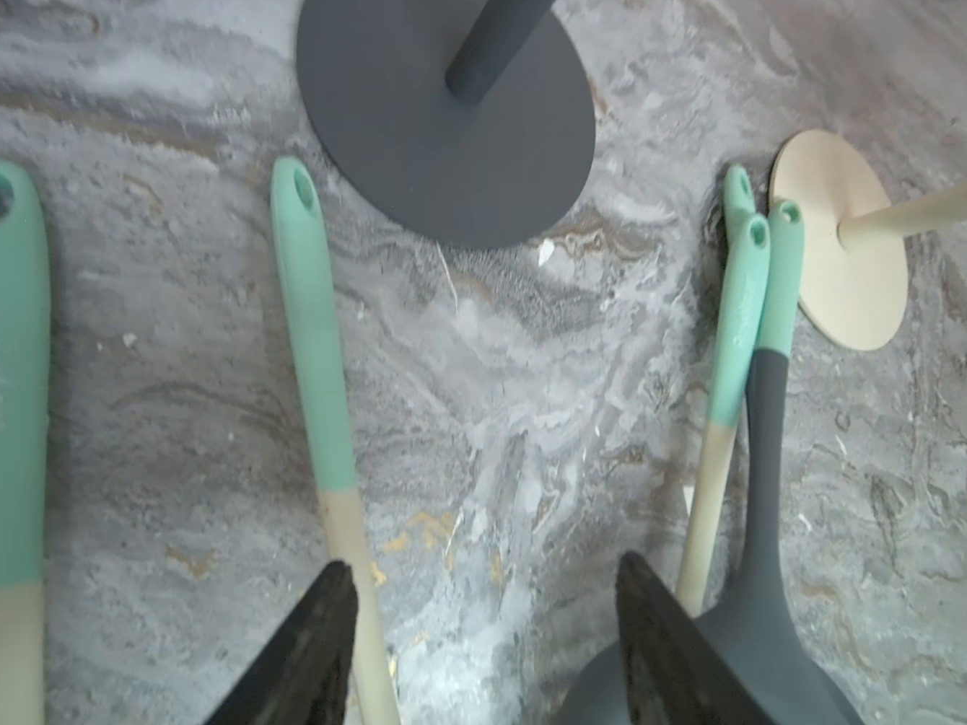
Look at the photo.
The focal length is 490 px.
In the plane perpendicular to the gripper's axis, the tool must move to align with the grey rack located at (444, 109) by 0.7 inches left and 2.5 inches up.
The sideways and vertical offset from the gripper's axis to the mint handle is 2.3 inches left and 0.4 inches up.
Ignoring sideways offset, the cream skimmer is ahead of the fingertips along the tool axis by 2.0 inches.
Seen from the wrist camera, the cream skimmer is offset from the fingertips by 1.8 inches left.
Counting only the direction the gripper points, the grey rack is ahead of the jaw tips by 6.2 inches.
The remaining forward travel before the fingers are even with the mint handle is 3.0 inches.
